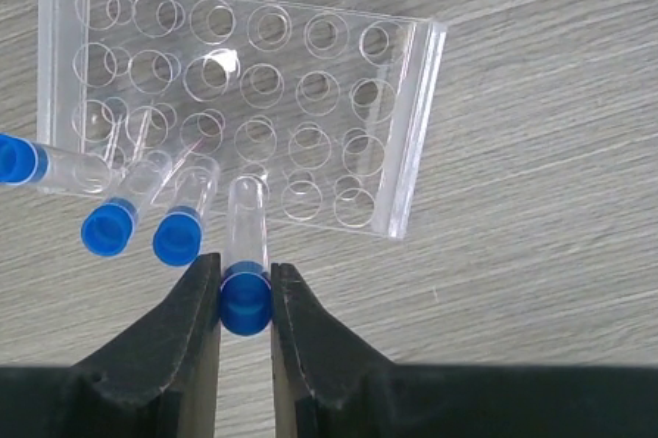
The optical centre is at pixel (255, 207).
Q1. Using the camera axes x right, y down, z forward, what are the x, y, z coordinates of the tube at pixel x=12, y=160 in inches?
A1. -2.5, -0.5, 5.8

